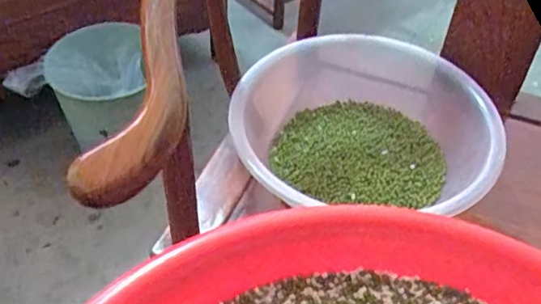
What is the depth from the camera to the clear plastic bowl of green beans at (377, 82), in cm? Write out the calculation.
Edge pixels: (228, 117), (506, 133)
True size parallel to the image plane: about 34.7 cm
Size in pixels = sqrt((506 - 228)^2 + (133 - 117)^2) = 278 px
Focal length: about 570 px
Distance from the camera = focal length * true size / size in pixels = 570 * 34.7 / 278 = 71.1 cm
